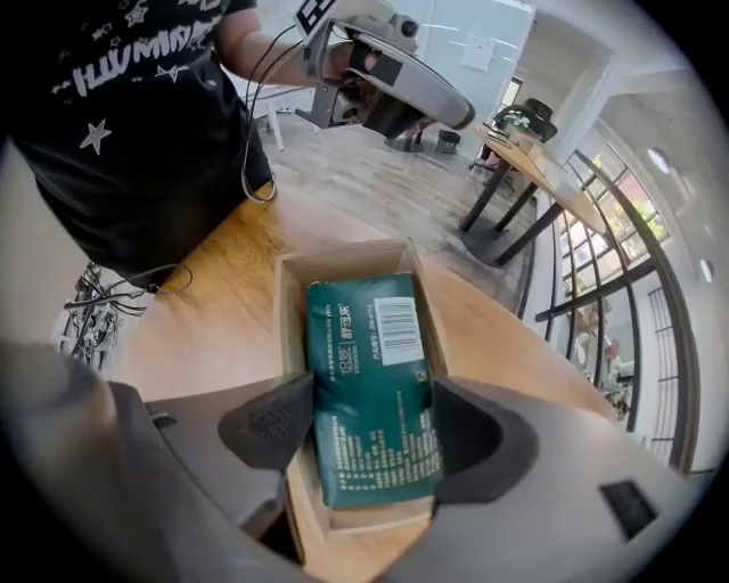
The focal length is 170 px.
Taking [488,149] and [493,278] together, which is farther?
[488,149]

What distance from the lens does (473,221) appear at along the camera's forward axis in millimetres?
1185

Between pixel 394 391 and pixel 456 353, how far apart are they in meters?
0.15

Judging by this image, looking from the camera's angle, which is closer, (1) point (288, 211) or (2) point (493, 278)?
(1) point (288, 211)

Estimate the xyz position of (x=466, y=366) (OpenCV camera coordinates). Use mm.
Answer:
(124, 93, 190)

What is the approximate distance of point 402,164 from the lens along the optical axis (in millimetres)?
1675

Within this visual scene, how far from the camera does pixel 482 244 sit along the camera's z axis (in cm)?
124.6

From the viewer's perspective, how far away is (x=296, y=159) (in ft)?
5.38

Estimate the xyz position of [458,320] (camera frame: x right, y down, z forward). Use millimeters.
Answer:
(121, 38, 213)

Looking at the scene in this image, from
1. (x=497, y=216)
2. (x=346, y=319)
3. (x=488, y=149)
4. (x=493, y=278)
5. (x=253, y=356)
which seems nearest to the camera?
(x=346, y=319)

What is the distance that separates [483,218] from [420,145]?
1.55 meters

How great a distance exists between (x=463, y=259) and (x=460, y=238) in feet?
0.67

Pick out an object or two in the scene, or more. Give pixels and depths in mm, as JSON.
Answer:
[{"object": "wooden holder", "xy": [341, 256], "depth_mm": 149}, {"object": "tissue pack", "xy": [367, 364], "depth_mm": 94}]

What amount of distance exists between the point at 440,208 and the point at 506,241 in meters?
0.68

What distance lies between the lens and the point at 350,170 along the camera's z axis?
61.62 inches

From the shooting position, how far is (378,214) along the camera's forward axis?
1.32 m

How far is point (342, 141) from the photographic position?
186.6 centimetres

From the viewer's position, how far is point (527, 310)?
97.3 cm
